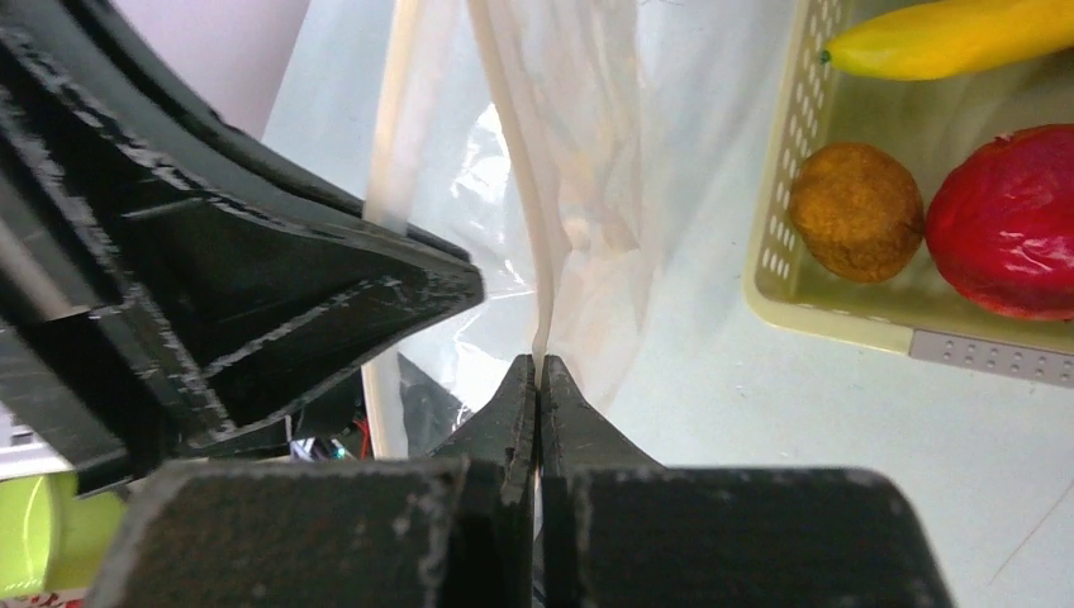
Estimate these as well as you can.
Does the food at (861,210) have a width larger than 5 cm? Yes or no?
Yes

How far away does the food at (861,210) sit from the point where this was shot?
Around 23 cm

